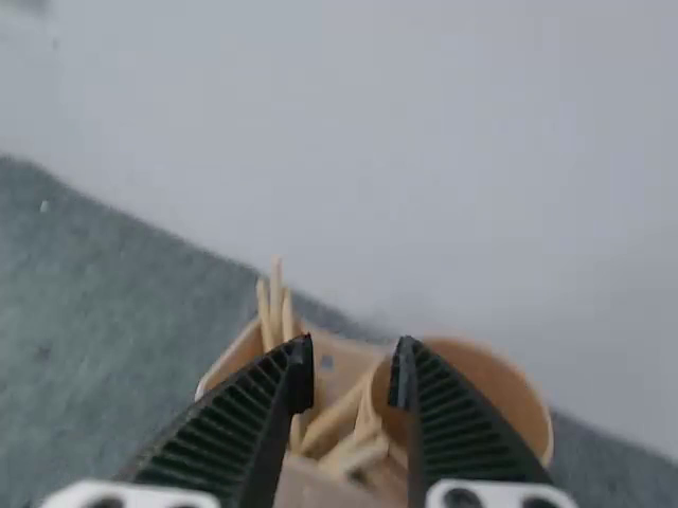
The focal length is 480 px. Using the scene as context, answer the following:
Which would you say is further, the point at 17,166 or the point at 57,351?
the point at 17,166

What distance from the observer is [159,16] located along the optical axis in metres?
0.41

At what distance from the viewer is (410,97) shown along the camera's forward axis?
35.6 cm

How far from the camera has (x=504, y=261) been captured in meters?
0.39

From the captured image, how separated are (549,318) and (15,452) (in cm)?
42.0

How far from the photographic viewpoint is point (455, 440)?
3.45 inches

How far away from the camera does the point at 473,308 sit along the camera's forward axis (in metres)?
0.43

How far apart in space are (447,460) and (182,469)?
0.148ft

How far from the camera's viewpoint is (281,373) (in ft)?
0.36

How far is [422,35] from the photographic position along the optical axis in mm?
329

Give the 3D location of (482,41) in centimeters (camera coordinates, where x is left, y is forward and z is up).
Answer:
(-8.7, 31.3, 13.9)

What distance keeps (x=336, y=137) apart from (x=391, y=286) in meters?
0.15

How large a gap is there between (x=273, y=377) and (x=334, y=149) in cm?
32.3

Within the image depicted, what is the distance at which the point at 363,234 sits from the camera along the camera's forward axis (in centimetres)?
44.3

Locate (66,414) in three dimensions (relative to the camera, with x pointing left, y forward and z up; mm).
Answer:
(222, 376, -125)

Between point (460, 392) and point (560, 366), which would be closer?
point (460, 392)

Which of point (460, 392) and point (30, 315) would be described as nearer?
point (460, 392)

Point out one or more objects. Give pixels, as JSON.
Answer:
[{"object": "upright chopsticks", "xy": [275, 303]}]
